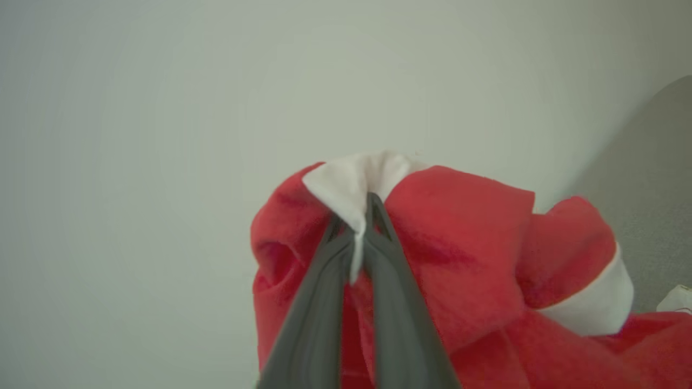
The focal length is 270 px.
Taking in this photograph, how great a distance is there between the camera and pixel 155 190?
0.334 meters

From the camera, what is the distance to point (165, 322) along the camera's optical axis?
360 mm

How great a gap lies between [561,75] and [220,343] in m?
0.755

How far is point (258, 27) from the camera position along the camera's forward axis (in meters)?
0.344

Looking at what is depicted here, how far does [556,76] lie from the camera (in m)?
0.503

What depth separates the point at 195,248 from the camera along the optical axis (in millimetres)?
360

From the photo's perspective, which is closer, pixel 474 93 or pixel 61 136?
pixel 61 136

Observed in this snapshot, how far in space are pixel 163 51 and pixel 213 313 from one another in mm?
349

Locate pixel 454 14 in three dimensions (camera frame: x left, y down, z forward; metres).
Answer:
(-0.176, -0.286, 0.431)

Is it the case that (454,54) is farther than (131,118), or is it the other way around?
(454,54)

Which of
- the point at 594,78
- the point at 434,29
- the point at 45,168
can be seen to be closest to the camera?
the point at 45,168

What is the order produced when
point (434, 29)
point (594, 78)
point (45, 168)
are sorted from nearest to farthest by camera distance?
1. point (45, 168)
2. point (434, 29)
3. point (594, 78)

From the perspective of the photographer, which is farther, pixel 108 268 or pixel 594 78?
pixel 594 78

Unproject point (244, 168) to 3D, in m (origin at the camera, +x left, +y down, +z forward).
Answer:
(0.136, -0.031, 0.364)

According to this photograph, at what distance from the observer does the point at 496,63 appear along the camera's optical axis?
0.468m

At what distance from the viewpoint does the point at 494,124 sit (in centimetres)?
48.6

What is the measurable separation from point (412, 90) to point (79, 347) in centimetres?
58.8

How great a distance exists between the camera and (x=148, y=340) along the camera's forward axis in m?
0.355

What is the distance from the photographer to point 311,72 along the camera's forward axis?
373 mm

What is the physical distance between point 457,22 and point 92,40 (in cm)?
50.5

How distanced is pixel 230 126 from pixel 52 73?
20.4 centimetres

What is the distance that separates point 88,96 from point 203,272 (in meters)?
0.254

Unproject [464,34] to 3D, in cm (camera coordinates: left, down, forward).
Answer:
(-19.6, -25.9, 44.1)
